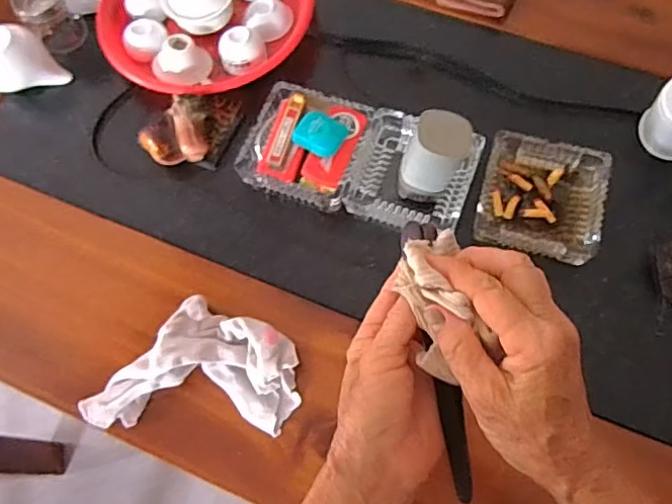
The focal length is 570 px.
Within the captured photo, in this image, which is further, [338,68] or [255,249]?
[338,68]

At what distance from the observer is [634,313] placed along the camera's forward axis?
0.551 meters

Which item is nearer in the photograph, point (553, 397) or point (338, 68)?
point (553, 397)

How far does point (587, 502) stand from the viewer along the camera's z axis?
0.271m

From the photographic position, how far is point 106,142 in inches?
26.88

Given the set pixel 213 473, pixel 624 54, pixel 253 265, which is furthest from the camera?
pixel 624 54

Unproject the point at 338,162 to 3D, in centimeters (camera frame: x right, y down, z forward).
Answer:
(0.3, -9.4, 60.0)

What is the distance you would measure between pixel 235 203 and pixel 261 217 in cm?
3.6

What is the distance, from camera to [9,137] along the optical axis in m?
0.692

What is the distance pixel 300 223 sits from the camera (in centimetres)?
61.3

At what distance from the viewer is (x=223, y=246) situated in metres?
0.609

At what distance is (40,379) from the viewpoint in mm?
572

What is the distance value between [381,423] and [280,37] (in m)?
0.544

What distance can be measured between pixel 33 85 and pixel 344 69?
368 millimetres

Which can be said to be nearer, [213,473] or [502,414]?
[502,414]

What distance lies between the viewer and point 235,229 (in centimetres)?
61.5

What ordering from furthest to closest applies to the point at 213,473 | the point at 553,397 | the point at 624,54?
the point at 624,54 → the point at 213,473 → the point at 553,397

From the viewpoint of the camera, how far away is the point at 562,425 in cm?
27.1

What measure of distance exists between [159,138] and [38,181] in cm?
14.8

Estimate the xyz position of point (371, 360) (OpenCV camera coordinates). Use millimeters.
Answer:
(20, 60, 314)

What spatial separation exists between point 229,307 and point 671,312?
0.435 metres

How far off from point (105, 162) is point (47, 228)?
98 mm

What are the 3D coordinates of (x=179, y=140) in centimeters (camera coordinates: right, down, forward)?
(-17.2, -12.3, 63.9)
